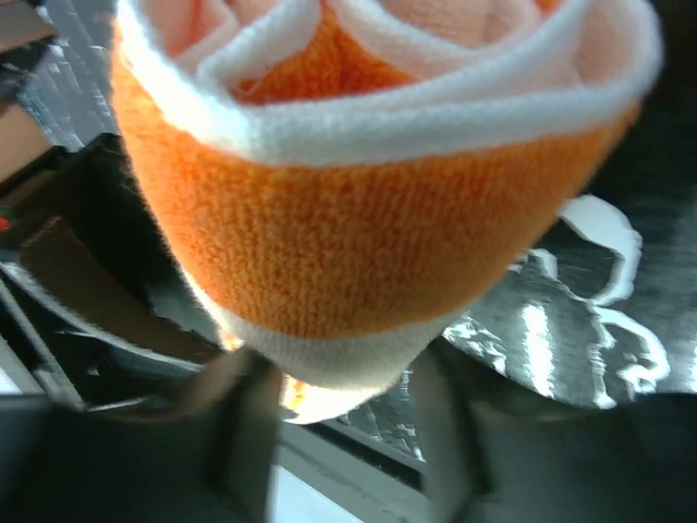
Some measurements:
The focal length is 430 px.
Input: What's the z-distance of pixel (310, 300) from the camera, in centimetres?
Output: 7.1
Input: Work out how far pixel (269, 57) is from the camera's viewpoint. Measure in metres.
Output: 0.064
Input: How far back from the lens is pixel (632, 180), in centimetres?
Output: 10.2
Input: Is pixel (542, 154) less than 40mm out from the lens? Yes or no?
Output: No.
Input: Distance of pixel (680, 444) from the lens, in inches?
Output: 1.2
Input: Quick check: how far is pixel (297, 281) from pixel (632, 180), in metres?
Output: 0.087
